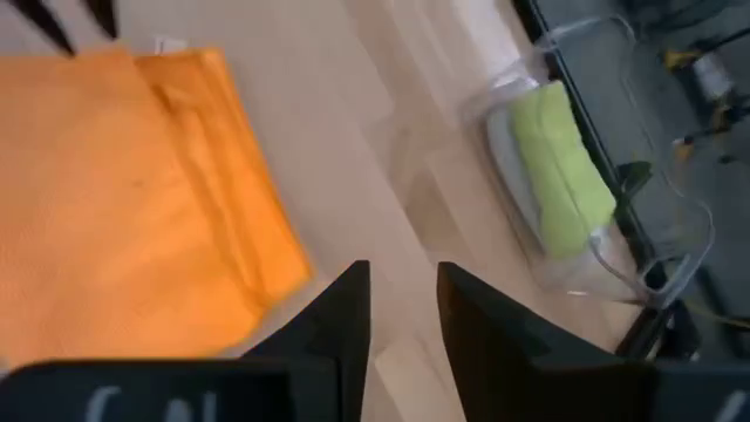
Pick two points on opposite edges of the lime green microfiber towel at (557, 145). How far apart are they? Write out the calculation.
Real size ~ 15.9 cm
Endpoints: (541, 87), (585, 244)
Size in the image = sqrt((585 - 541)**2 + (244 - 87)**2) = 163 px
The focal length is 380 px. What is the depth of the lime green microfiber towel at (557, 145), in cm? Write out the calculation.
Distance from the camera = focal length * real size / size in the image = 380 * 15.9 / 163 = 37.1 cm
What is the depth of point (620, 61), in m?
2.37
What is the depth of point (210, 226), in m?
0.24
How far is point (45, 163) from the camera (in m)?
0.22
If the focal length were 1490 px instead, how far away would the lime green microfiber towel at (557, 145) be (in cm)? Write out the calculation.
Distance from the camera = focal length * real size / size in the image = 1490 * 15.9 / 163 = 145.3 cm
